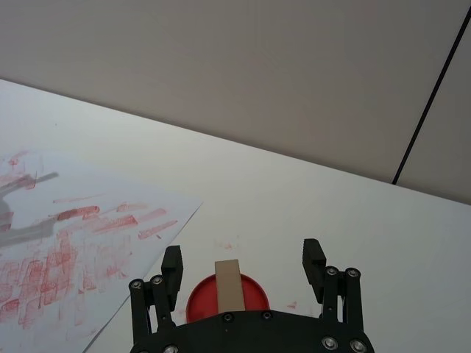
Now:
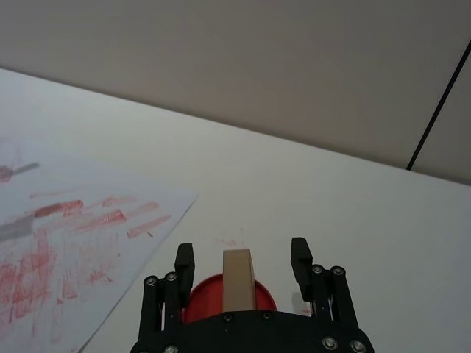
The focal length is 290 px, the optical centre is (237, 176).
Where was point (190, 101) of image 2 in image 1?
[196, 118]
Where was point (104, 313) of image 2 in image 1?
[119, 302]
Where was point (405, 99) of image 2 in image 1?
[388, 120]
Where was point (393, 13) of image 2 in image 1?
[375, 46]
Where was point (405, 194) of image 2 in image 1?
[388, 205]
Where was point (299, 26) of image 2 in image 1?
[294, 55]
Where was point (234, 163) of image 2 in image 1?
[234, 175]
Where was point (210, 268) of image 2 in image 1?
[211, 266]
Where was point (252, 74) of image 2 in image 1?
[252, 95]
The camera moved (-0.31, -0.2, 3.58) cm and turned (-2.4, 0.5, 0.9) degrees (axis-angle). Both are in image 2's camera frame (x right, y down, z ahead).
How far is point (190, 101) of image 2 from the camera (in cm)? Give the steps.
In image 1: (196, 118)
Lens distortion: small
With the camera's turn undone = (196, 118) rotated by (2.4, -0.5, -0.9) degrees = (192, 106)
Shift in y = 106 - 101 = 5 px, too small to triangulate
Estimated depth ≈ 42.8 cm
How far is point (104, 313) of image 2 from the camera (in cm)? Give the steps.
In image 1: (119, 302)
Lens distortion: small
With the camera's turn undone = (119, 302) rotated by (2.4, -0.5, -0.9) degrees = (120, 290)
Shift in y = 290 - 313 = -23 px
Pixels from centre = 290 - 176 = 114 px
Depth = (focal length * move down - pixels from centre * move ahead) / shift = (290 * (-0.2) - 114 * 3.58) / (-23) = (-58 - 408.12) / (-23) = -466.12 / (-23) = 20.3 cm
